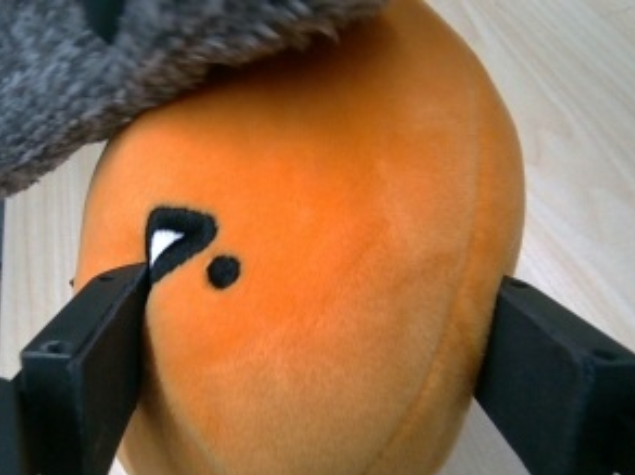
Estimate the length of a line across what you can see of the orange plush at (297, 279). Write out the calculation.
True size ~ 6.6 cm
Endpoints: (146, 318), (520, 224)
Size in the image = sqrt((520 - 146)**2 + (318 - 224)**2) = 386 px
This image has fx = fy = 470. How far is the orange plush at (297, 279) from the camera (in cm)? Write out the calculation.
Distance from the camera = focal length * true size / size in the image = 470 * 6.6 / 386 = 8.0 cm
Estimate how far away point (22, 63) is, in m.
0.097
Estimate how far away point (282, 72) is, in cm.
7.9
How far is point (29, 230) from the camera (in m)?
0.219
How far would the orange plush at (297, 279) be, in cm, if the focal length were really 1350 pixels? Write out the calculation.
Distance from the camera = focal length * true size / size in the image = 1350 * 6.6 / 386 = 23.1 cm
